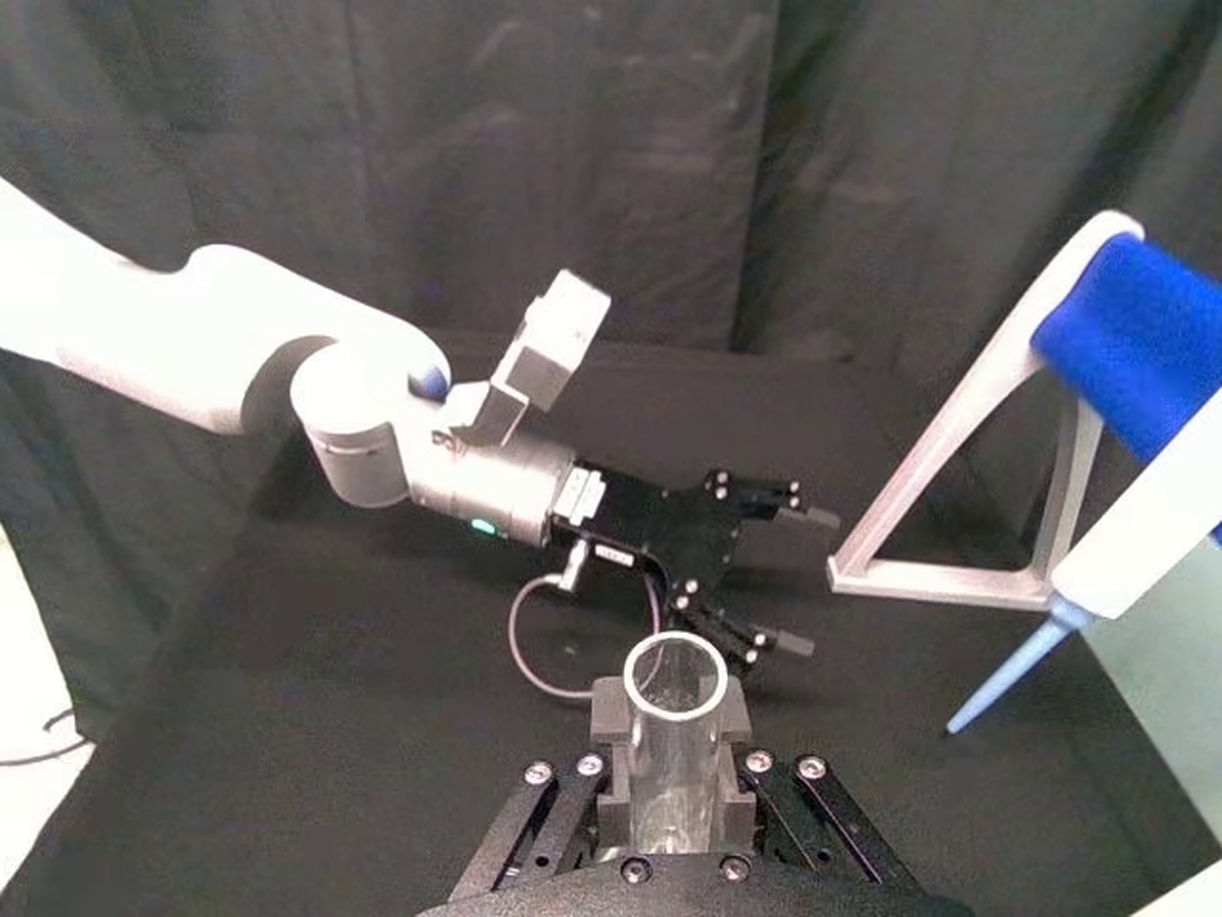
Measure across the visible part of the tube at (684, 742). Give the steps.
Actual size ~ 1.6 cm
Opposite edges: (631, 742), (718, 742)
Apparent size = 718 - 631 = 87 px
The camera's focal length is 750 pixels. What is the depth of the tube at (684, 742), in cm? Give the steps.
Distance = focal length * actual size / apparent size = 750 * 1.6 / 87 = 13.8 cm
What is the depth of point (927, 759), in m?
0.44
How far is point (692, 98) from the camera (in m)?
0.67
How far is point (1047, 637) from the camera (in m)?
0.33
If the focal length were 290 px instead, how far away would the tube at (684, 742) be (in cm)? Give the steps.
Distance = focal length * actual size / apparent size = 290 * 1.6 / 87 = 5.3 cm
